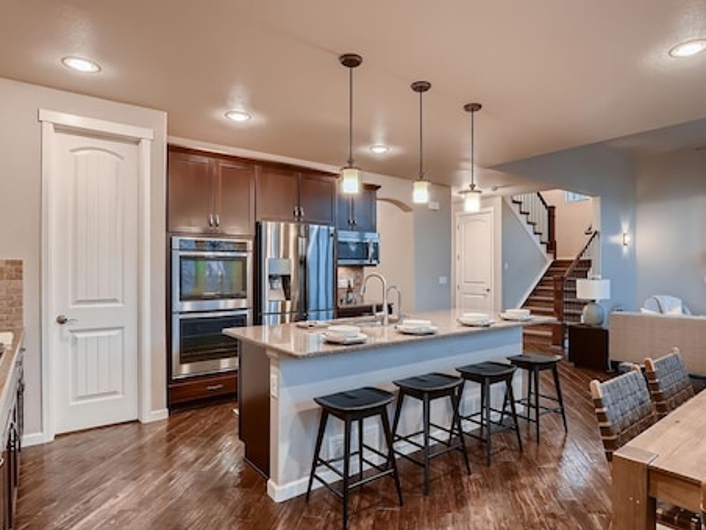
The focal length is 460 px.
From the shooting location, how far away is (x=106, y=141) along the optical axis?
3.75 m

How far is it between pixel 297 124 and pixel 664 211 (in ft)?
24.2

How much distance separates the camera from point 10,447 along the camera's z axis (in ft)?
6.19

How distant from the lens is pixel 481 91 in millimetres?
3306

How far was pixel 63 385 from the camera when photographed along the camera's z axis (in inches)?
139

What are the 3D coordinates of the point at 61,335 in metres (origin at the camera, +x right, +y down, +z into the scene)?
(-2.18, 0.53, 3.53)

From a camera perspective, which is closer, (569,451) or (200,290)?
(569,451)

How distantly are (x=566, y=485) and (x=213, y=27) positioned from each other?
3.36 m

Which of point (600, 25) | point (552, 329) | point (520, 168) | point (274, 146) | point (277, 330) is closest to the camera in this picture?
point (600, 25)

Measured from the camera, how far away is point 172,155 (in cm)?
425

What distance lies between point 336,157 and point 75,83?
2664 mm

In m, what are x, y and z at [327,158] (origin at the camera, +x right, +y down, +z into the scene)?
(-0.29, -1.23, 5.43)

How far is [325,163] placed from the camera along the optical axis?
5675mm

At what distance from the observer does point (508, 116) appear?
150 inches

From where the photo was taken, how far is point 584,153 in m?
7.34

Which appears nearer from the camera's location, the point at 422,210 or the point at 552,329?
the point at 422,210

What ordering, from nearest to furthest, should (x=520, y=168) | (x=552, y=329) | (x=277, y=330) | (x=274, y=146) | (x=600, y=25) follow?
1. (x=600, y=25)
2. (x=277, y=330)
3. (x=274, y=146)
4. (x=520, y=168)
5. (x=552, y=329)

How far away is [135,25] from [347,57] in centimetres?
115

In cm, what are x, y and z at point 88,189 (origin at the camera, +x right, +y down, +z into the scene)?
(-204, -58, 367)

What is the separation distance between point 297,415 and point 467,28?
2.34 metres

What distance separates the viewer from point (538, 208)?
9811 mm

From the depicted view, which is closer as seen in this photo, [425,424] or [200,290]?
[425,424]

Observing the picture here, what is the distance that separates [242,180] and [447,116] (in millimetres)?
2085
